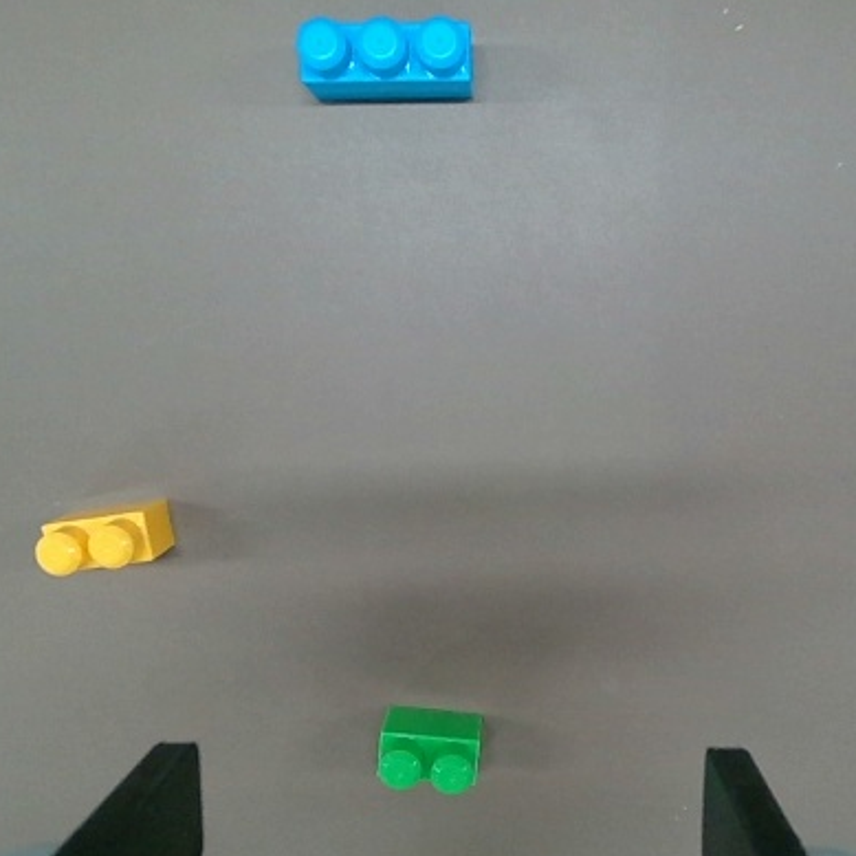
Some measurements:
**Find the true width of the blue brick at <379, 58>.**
0.045 meters wide.

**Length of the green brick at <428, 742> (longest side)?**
Looks like 0.062 meters.

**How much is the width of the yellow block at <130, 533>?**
About 0.034 meters across.

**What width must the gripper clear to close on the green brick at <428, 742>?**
It measures about 0.043 meters.

